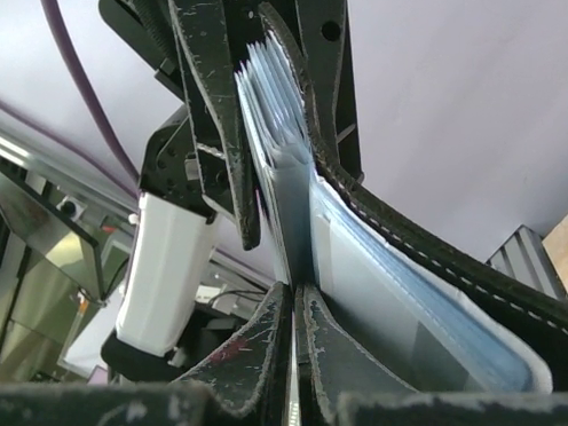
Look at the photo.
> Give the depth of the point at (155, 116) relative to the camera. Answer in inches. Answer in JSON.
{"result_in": 27}
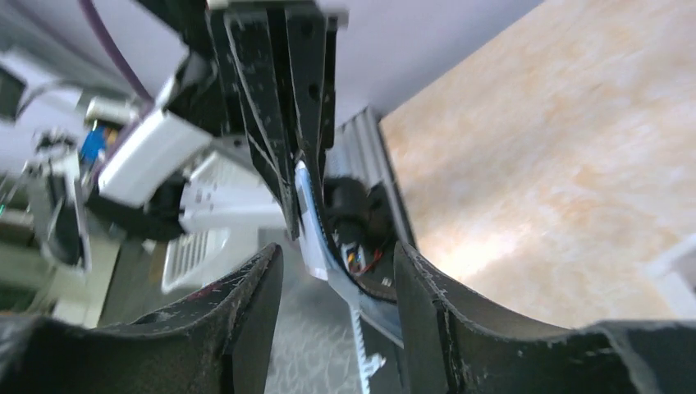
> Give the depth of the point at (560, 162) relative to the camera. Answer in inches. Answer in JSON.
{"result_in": 18}
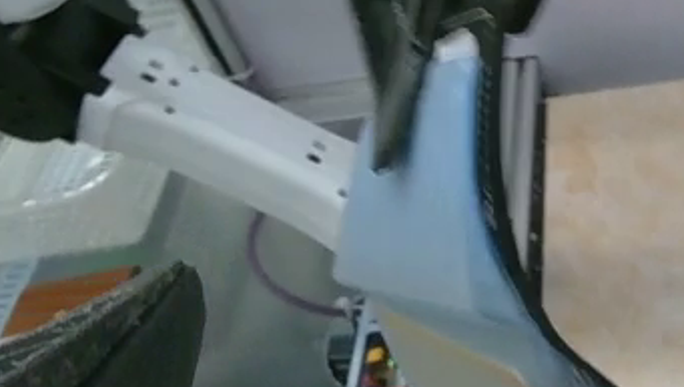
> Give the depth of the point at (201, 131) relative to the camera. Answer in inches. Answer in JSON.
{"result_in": 20}
